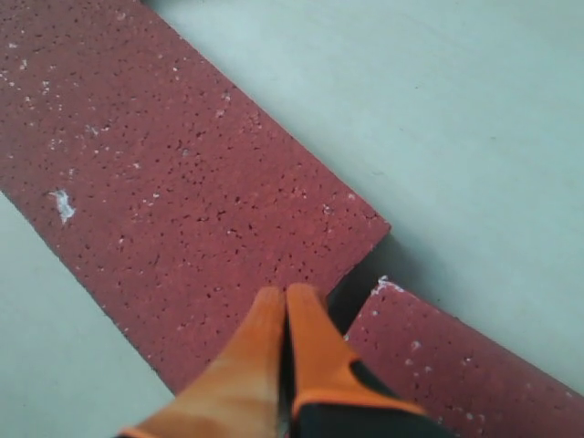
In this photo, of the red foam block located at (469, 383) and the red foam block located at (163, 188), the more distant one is the red foam block located at (163, 188).
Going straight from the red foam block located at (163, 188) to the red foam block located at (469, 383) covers 15.3 cm.
